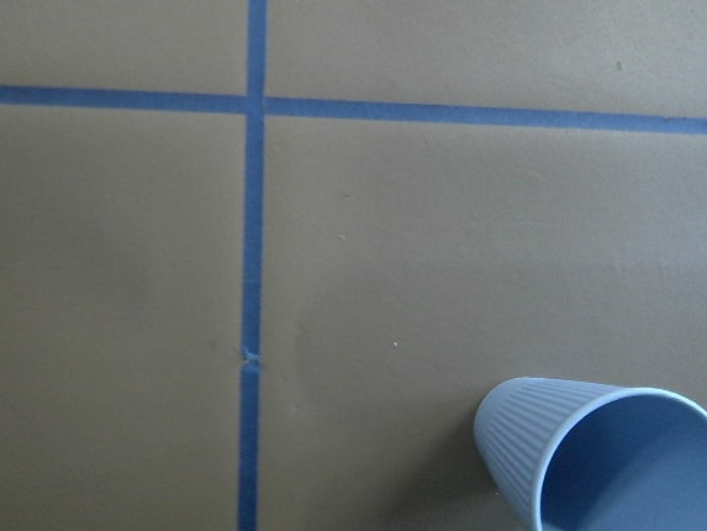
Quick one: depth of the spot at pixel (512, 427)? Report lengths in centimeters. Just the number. 25.0
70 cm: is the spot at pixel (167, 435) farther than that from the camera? no
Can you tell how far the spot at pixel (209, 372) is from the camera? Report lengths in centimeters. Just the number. 29.5
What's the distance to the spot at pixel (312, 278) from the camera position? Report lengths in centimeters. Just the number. 30.4
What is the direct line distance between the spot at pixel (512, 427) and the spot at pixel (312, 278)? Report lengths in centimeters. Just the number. 12.4
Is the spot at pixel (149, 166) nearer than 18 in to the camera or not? yes
